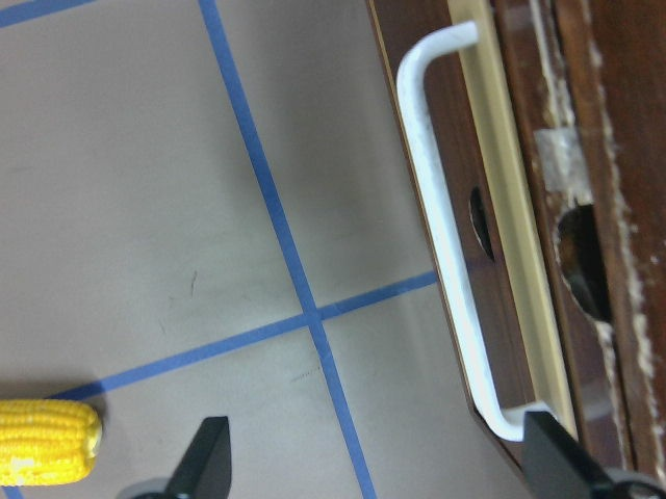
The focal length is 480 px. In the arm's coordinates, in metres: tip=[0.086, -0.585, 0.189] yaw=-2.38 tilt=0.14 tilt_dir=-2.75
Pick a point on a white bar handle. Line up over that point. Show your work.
White bar handle: pixel (447, 41)
Going straight down, the gripper lands at: (321, 290)
Gap right in the image ≈ 0.034 m
Gap up in the image ≈ 0.127 m
Image right, in the arm's axes = (cos(yaw), sin(yaw)) = (cos(-2.38), sin(-2.38)) = (-0.724, -0.690)
Image up, in the arm's axes = (-sin(yaw), cos(yaw)) = (0.690, -0.724)
Move = gap right * image right + gap up * image up = 0.034 * (-0.724, -0.690) + 0.127 * (0.690, -0.724) = (0.063, -0.115) m
New position = tip + move = (0.086, -0.585) + (0.063, -0.115) = (0.149, -0.700) m
Length of the move = sqrt(0.063^2 + (-0.115)^2) = 0.131 m
Lined up already (within 0.02 m)? 0.131 >= 0.02, so no
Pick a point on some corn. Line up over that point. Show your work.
Corn: pixel (49, 437)
Going straight down, the gripper lands at: (321, 290)
Gap right in the image ≈ -0.175 m
Gap up in the image ≈ -0.075 m
Image right, in the arm's axes = (cos(yaw), sin(yaw)) = (cos(-2.38), sin(-2.38)) = (-0.724, -0.690)
Image up, in the arm's axes = (-sin(yaw), cos(yaw)) = (0.690, -0.724)
Move = gap right * image right + gap up * image up = -0.175 * (-0.724, -0.690) + (-0.075) * (0.690, -0.724) = (0.075, 0.175) m
New position = tip + move = (0.086, -0.585) + (0.075, 0.175) = (0.161, -0.410) m
Length of the move = sqrt(0.075^2 + 0.175^2) = 0.190 m
Lined up already (within 0.02 m)? 0.190 >= 0.02, so no
